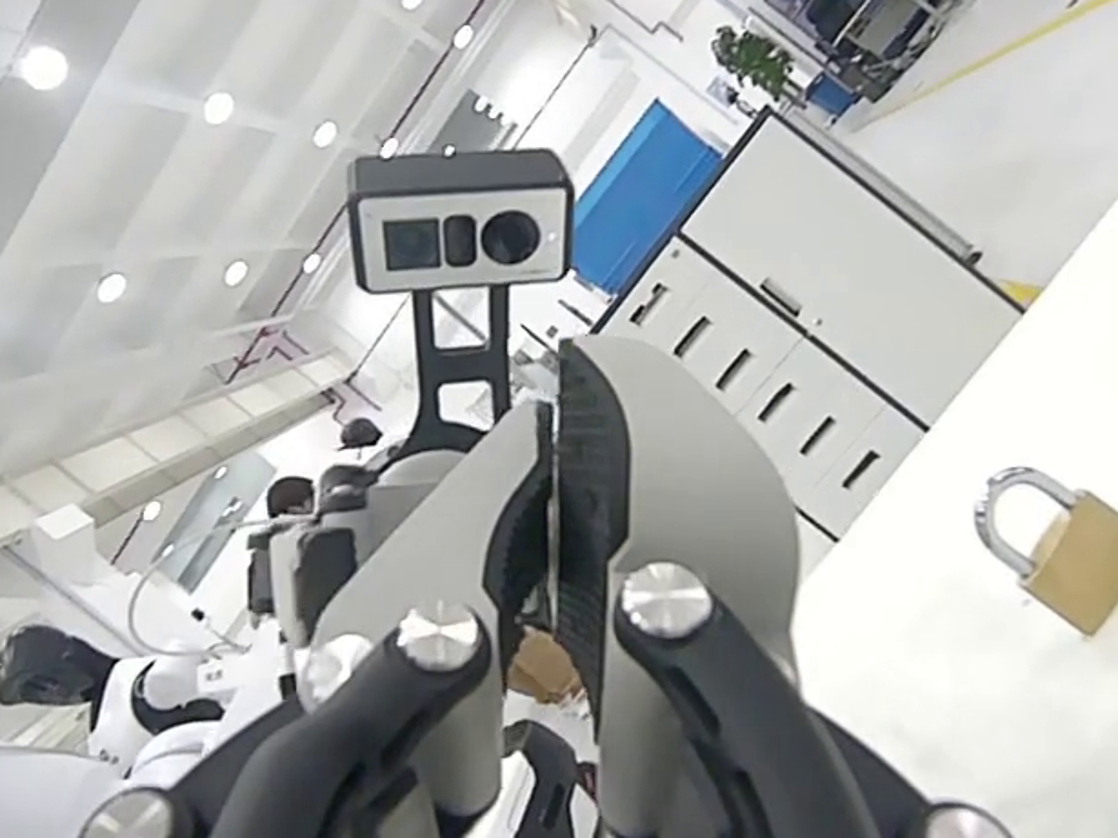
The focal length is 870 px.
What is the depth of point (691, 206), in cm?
216.2
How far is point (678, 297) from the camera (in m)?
2.21
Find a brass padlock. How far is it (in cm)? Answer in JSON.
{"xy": [1086, 560], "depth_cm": 31.9}
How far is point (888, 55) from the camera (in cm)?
542.6
